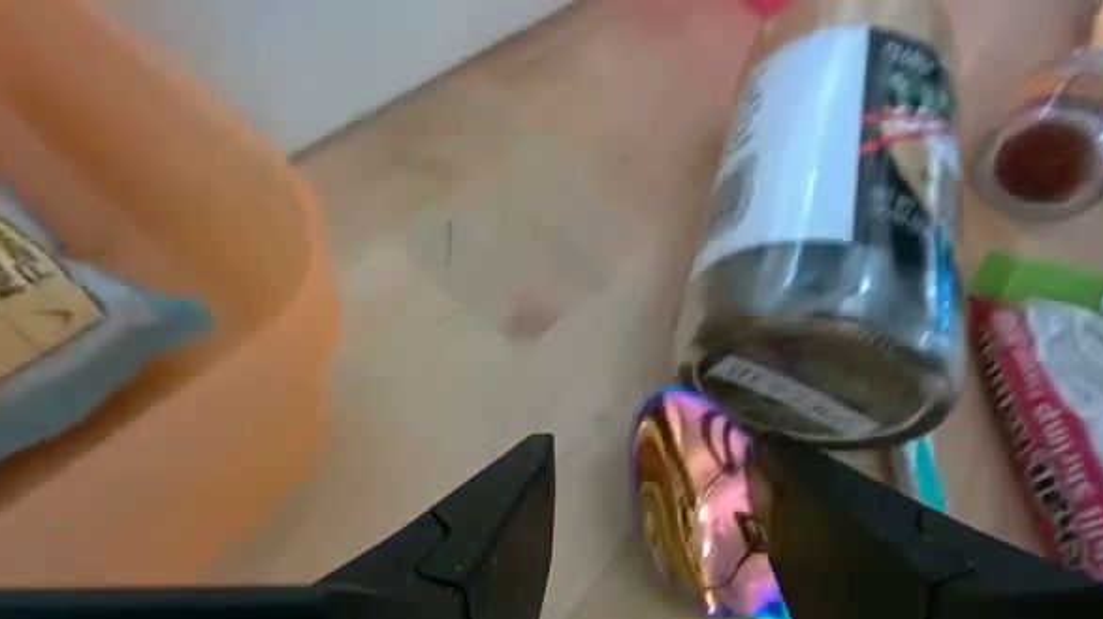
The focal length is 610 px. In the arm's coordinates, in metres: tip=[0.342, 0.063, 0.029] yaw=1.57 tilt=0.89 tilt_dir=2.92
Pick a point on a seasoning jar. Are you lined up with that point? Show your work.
Seasoning jar: at (1053, 153)
Where the gripper would land if it went straight down: (597, 499)
Offset right in the image: about 0.144 m
Offset up in the image: about 0.113 m
Image right, in the arm's axes = (cos(yaw), sin(yaw)) = (cos(1.57), sin(1.57)) = (0.001, 1.000)
Image up, in the arm's axes = (-sin(yaw), cos(yaw)) = (-1.000, 0.001)
Move = offset right * image right + offset up * image up = 0.144 * (0.001, 1.000) + 0.113 * (-1.000, 0.001) = (-0.113, 0.144) m
New position = tip + move = (0.342, 0.063) + (-0.113, 0.144) = (0.229, 0.207) m
Distance to move = sqrt((-0.113)^2 + 0.144^2) = 0.183 m
Lined up (within 0.02 m)? 0.183 >= 0.02, so no
